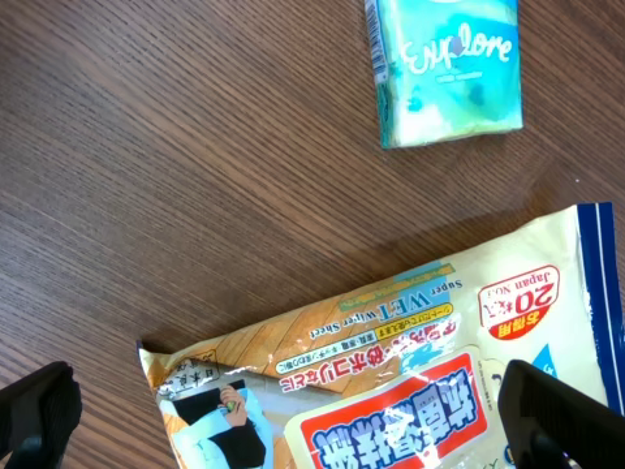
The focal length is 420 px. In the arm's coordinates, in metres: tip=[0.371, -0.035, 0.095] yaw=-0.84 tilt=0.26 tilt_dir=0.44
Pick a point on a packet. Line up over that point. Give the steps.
Packet: pixel (443, 43)
Spot straight below the gripper: (270, 260)
Error right in the image: about 0.063 m
Error up in the image: about 0.091 m
Image right, in the arm's axes = (cos(yaw), sin(yaw)) = (cos(-0.84), sin(-0.84)) = (0.667, -0.745)
Image up, in the arm's axes = (-sin(yaw), cos(yaw)) = (0.745, 0.667)
Move = error right * image right + error up * image up = 0.063 * (0.667, -0.745) + 0.091 * (0.745, 0.667) = (0.110, 0.014) m
New position = tip + move = (0.371, -0.035) + (0.110, 0.014) = (0.481, -0.021) m
Distance to move = sqrt(0.110^2 + 0.014^2) = 0.111 m
Lined up to begin with (within 0.02 m)? 0.111 >= 0.02, so no
